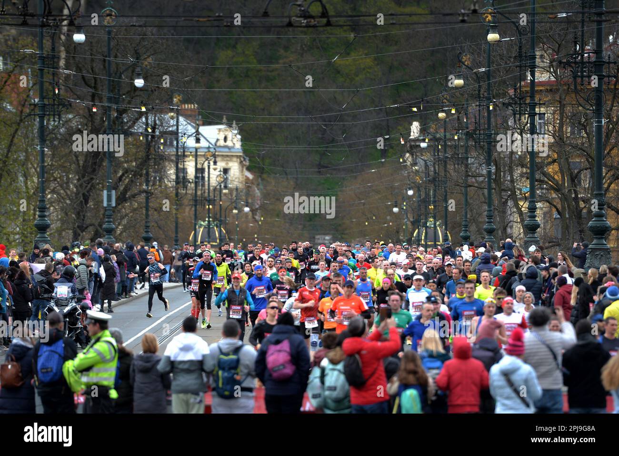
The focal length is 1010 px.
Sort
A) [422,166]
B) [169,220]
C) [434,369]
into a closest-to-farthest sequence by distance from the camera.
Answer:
1. [434,369]
2. [169,220]
3. [422,166]

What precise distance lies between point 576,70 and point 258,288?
36.4 feet

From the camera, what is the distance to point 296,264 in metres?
31.8

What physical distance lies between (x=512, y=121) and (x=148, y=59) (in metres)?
18.5

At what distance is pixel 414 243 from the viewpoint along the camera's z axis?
260 feet

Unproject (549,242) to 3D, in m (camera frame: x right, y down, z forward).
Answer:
(10.40, 0.61, 43.78)

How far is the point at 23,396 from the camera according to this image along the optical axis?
10953mm

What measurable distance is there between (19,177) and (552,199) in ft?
77.9

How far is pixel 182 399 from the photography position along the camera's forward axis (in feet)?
36.0

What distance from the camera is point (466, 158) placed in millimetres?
44406

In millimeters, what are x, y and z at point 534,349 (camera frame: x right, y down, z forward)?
(2384, 1287, 10742)

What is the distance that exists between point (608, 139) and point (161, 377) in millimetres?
33665

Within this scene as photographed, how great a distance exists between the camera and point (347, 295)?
16719 millimetres

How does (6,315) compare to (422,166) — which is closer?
(6,315)

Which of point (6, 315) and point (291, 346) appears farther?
point (6, 315)

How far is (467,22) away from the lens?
1859 cm

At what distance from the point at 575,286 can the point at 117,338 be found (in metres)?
8.92

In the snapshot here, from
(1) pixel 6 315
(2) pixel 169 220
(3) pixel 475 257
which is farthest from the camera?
(2) pixel 169 220

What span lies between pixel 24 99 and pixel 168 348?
32.0 m

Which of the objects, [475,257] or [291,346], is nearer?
[291,346]

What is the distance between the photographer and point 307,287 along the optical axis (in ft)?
62.7

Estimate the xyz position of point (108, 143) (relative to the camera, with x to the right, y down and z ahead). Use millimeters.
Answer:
(-6949, -2926, 35031)

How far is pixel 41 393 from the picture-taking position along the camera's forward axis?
11070 millimetres
